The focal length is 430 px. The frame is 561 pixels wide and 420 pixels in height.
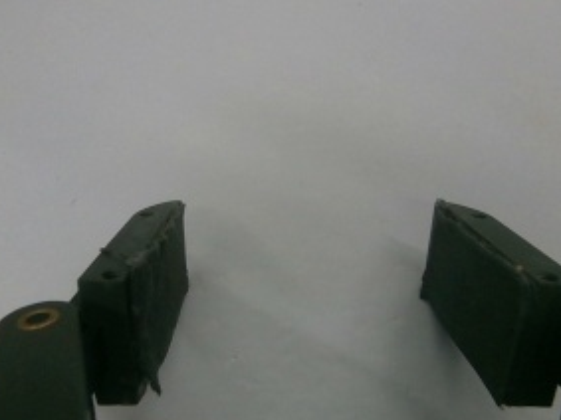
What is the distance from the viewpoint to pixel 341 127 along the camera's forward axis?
13.2 cm

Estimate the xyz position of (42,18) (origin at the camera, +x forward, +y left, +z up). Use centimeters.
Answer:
(15.4, 8.7, 7.0)

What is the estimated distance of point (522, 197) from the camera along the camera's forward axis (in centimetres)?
12.3

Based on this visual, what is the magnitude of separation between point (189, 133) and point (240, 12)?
0.06 meters

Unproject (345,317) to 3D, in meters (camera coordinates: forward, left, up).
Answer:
(0.104, -0.016, -0.026)

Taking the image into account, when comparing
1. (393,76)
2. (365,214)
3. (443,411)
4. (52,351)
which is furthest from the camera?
(393,76)

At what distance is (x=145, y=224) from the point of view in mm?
80

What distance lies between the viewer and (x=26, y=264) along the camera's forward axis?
108 mm

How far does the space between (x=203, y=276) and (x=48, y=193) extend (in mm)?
51

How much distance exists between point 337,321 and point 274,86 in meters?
0.08

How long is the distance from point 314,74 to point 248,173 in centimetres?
4.5

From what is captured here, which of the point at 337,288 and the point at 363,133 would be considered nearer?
the point at 337,288

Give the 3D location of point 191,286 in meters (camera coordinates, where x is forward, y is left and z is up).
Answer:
(0.107, 0.022, -0.019)

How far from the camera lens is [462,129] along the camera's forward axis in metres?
0.13

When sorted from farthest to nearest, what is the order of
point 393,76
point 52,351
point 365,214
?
point 393,76, point 365,214, point 52,351

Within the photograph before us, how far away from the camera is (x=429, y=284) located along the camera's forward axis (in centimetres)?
10.5

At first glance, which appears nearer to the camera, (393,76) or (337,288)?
(337,288)

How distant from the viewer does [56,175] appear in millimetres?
121

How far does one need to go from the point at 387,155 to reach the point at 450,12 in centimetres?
7.4

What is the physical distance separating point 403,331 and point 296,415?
3.1 cm

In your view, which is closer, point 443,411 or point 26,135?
point 443,411

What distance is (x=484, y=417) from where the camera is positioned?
0.10 m

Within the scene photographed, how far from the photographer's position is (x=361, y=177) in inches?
4.87
